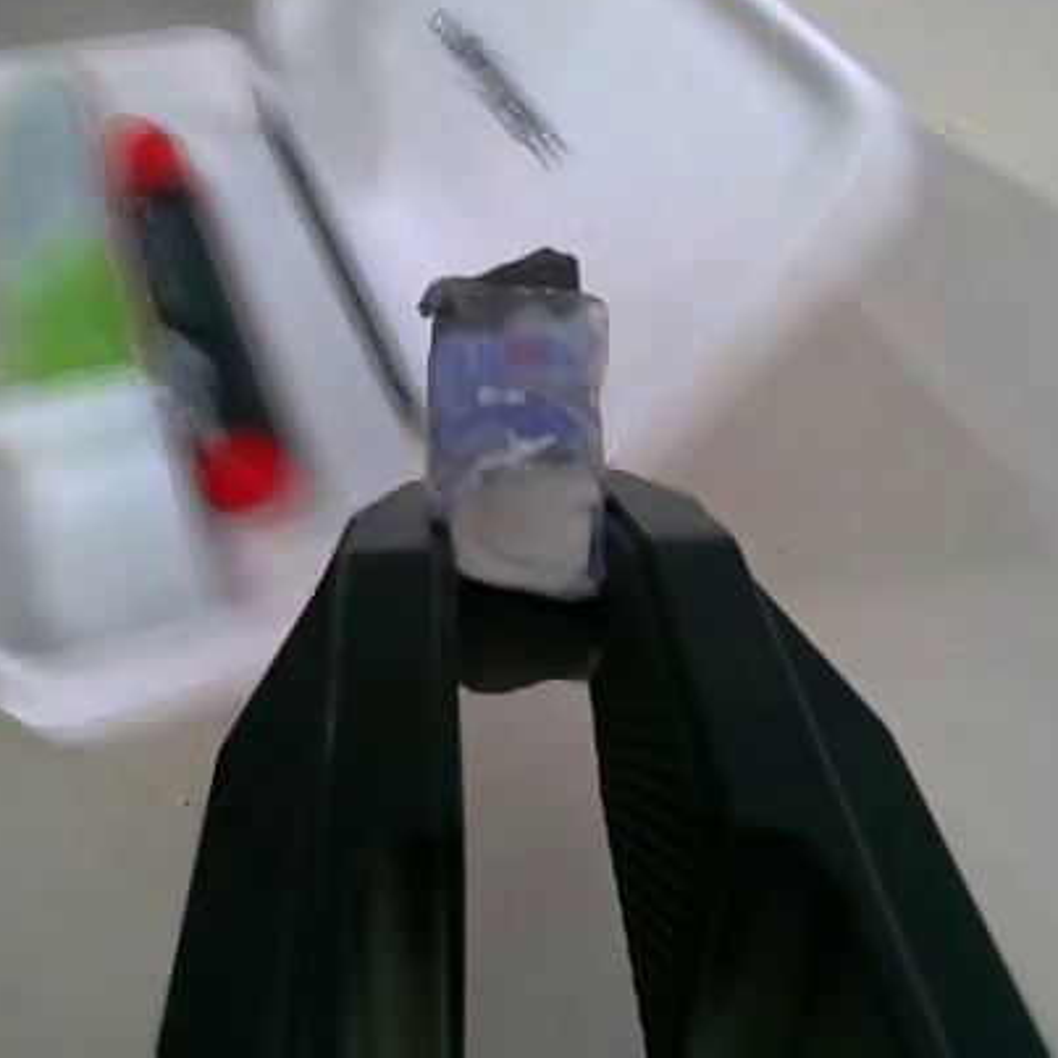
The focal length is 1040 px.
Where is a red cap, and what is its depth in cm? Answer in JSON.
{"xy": [240, 468], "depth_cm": 19.8}
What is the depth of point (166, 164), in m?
0.257
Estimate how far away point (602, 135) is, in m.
0.184
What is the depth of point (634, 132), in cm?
17.8
